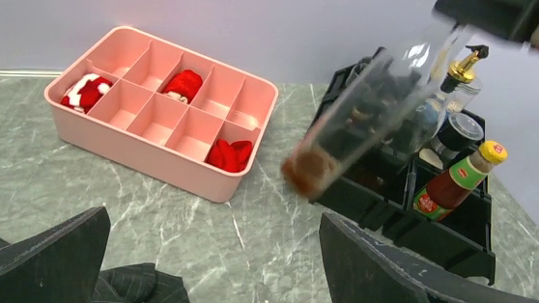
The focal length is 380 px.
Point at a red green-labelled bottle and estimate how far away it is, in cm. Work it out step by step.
Location: (445, 191)
Edge pixels: (449, 167), (472, 191)
Span in the image = sqrt((472 - 449)**2 + (191 - 167)**2) = 33 px
Actual span ~ 4.3 cm
Distance from the camera = focal length * actual span / span in the image = 380 * 4.3 / 33 = 49.5 cm
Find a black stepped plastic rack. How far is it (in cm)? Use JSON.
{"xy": [456, 243], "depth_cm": 54.5}
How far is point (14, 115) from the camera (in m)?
0.589
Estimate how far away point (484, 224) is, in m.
0.618
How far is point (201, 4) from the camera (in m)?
0.652
